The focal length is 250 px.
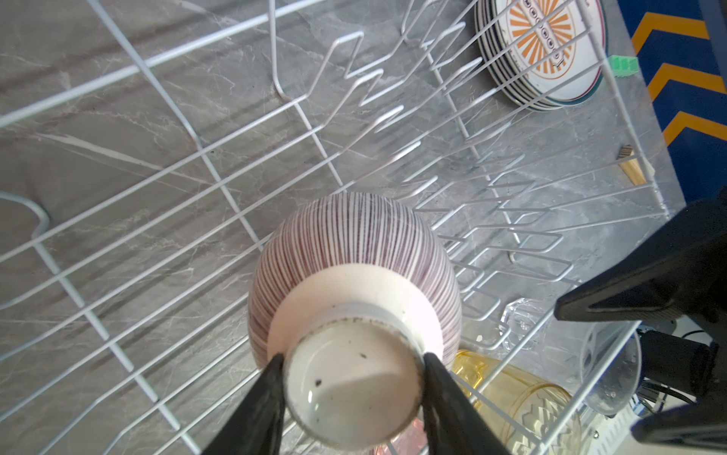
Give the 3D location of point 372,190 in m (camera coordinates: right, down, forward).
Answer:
(0.018, -0.030, 0.254)

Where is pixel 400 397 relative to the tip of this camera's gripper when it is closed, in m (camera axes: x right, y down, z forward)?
(0.017, 0.005, -0.007)

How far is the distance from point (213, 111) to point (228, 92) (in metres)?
0.020

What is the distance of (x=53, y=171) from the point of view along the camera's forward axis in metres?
0.180

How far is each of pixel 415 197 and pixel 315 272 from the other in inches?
7.66

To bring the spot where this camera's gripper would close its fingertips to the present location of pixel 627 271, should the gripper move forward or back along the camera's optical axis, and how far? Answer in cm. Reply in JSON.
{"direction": "forward", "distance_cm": 2.9}

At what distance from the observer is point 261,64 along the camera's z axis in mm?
225

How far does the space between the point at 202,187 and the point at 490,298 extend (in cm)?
32.0

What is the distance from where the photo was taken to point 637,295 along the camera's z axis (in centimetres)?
13.8

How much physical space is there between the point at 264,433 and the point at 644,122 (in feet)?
2.044

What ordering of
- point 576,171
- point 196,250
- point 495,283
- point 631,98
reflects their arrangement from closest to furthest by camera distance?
1. point 196,250
2. point 495,283
3. point 576,171
4. point 631,98

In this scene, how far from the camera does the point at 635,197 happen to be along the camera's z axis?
1.282 feet

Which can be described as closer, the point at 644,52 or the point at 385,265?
the point at 385,265

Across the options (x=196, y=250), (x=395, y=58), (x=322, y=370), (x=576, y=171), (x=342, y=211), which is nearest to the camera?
(x=322, y=370)

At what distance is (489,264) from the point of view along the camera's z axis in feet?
0.984

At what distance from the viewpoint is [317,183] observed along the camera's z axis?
237mm

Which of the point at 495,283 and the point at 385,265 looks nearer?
the point at 385,265

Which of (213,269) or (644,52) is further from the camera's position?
(644,52)

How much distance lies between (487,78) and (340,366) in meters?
0.342

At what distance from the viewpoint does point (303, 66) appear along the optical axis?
0.775 ft

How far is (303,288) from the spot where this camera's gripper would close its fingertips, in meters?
0.033

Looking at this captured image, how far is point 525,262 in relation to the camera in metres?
0.317

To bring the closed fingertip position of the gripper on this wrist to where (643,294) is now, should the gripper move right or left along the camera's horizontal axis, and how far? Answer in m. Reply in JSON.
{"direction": "right", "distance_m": 0.158}

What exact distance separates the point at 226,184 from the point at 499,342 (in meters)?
0.325

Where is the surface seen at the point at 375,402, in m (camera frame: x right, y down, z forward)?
(0.007, 0.058, 0.088)

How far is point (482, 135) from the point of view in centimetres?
30.0

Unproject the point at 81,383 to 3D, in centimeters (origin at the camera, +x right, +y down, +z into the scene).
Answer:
(-19.5, 10.7, 18.1)
